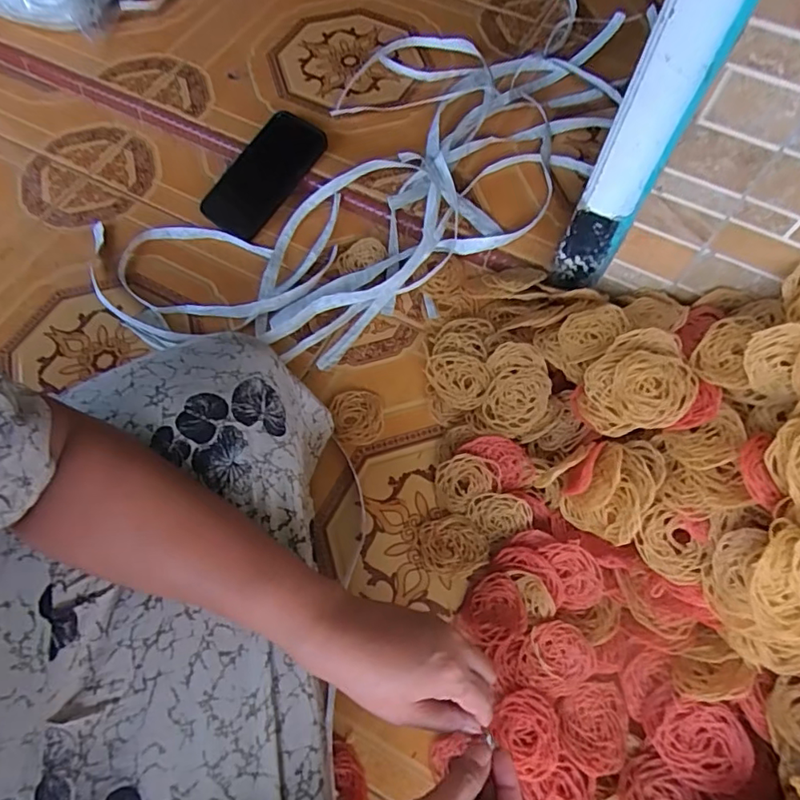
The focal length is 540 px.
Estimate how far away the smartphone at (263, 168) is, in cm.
66.9
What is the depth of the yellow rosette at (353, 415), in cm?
55.7
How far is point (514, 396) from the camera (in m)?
0.52
